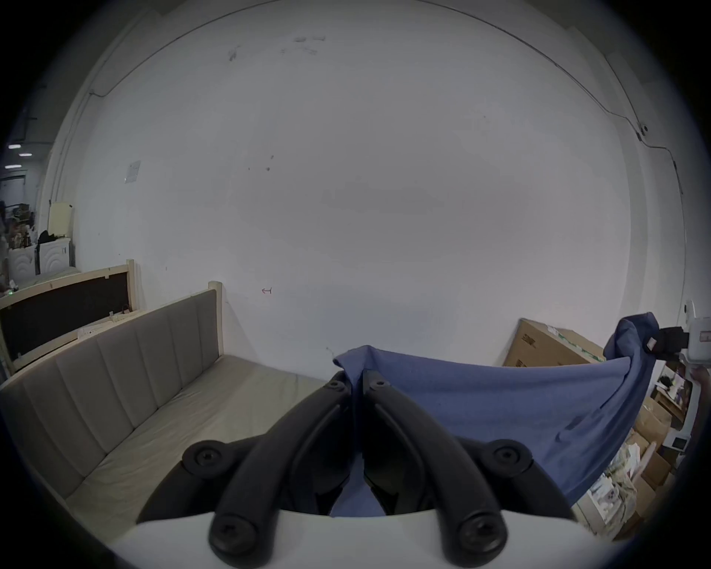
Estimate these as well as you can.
[INFO] measured depth of the pale green sheet at column 200, row 408: 563 mm.
[INFO] measured depth of the spot at column 315, row 336: 932 mm.
[INFO] measured depth of the spot at column 218, row 345: 914 mm.
[INFO] measured depth of the spot at column 224, row 302: 923 mm.
[INFO] measured depth of the spot at column 417, row 117: 720 mm.
[INFO] measured depth of the spot at column 324, row 317: 912 mm.
